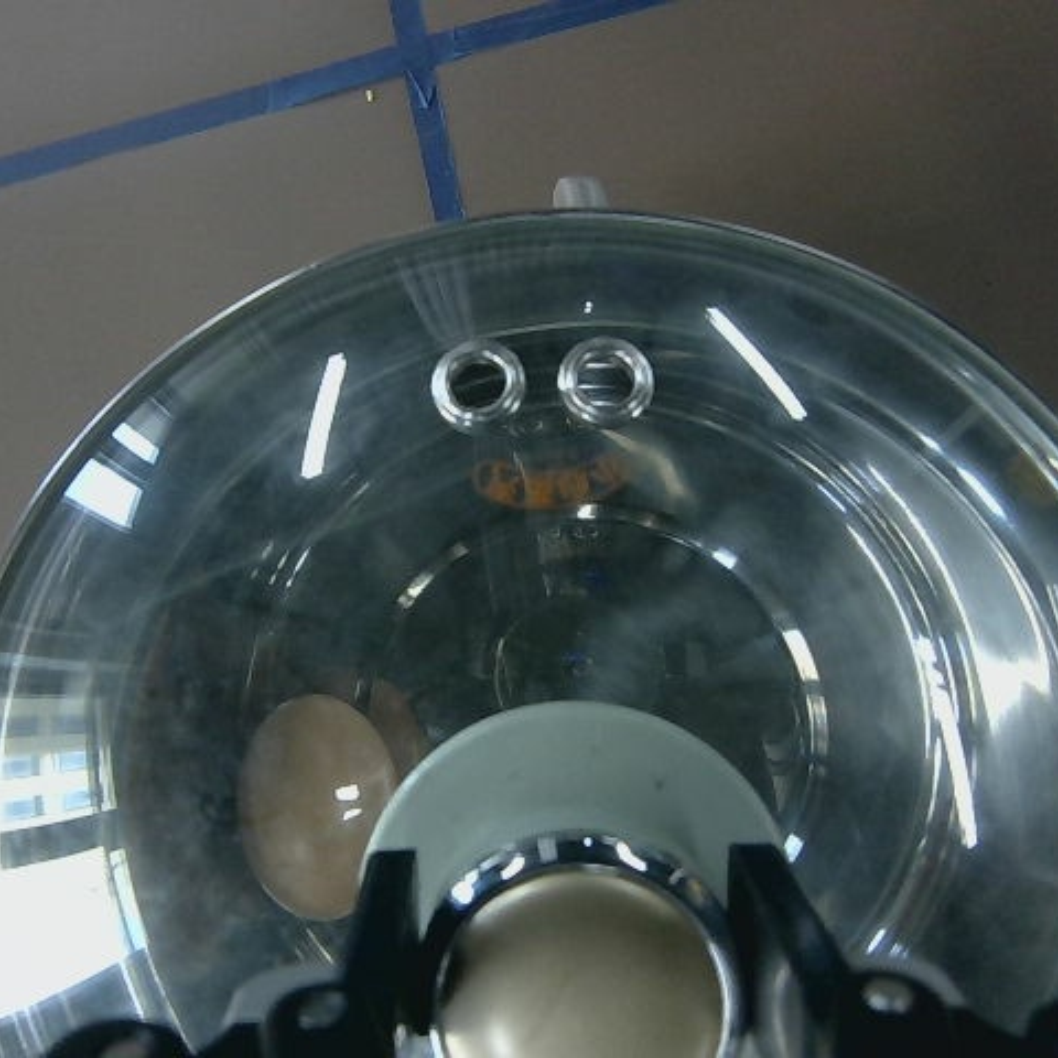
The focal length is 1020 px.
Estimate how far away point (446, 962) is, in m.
0.142
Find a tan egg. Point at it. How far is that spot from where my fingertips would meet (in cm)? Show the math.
Where the fingertips would meet: pixel (571, 905), depth ≈ 16.0 cm
Tan egg: pixel (316, 772), depth ≈ 27.0 cm
Ahead = object depth − fingertip depth = 27.0 − 16.0 = 11.0 cm
Right of the fingertips ≈ -6.0 cm
Down from the fingertips ≈ 0.6 cm
Distance = √(ahead² + right² + down²) = √(11.0² + (-6.0)² + 0.6²) = 12.5 cm
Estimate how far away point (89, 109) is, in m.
0.341
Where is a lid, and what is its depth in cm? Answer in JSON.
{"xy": [794, 607], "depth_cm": 26.9}
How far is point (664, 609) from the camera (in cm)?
28.0
